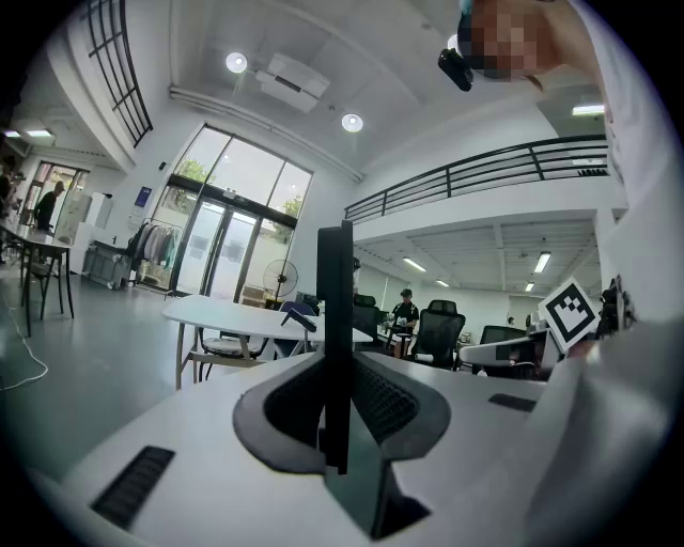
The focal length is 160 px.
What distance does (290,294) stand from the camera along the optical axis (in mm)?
4030

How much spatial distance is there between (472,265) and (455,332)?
325.6 centimetres

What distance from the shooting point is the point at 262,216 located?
12.390 feet

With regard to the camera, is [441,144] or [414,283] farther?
[414,283]

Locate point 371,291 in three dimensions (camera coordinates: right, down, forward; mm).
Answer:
(1123, 624, 5516)

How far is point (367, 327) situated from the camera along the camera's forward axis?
211.9 centimetres

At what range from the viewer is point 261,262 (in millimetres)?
3841

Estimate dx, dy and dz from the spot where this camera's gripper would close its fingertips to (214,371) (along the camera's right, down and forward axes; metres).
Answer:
(-1.243, 0.920, 1.104)

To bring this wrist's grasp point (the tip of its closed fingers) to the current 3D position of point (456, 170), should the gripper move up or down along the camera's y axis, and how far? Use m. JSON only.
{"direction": "up", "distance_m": 1.909}

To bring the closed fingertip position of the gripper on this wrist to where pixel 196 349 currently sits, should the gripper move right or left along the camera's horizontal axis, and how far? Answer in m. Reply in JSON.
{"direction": "left", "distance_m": 0.947}

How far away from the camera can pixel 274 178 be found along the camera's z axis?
3944 mm

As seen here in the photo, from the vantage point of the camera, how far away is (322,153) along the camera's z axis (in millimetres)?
3963

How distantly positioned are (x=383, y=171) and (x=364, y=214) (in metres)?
1.35

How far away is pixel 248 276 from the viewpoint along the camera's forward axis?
366.2 centimetres

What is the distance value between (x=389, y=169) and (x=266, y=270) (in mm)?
3998

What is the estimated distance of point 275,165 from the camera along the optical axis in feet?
12.96

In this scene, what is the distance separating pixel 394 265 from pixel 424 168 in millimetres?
3604

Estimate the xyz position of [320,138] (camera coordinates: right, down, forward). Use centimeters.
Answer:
(-53.5, -382.4, 376.3)

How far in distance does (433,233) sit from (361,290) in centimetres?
296.1

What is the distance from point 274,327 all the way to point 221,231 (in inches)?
146.49

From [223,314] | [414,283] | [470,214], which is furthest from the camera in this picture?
[414,283]

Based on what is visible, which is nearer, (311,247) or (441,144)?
(441,144)

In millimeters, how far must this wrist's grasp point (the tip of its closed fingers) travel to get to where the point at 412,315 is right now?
3051

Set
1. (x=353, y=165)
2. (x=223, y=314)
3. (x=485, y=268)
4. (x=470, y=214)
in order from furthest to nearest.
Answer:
(x=353, y=165)
(x=485, y=268)
(x=470, y=214)
(x=223, y=314)

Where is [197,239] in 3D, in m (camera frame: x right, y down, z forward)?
(-3.256, -0.770, 2.965)

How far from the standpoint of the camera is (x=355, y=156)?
422.7 cm

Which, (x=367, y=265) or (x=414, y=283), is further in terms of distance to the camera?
(x=414, y=283)
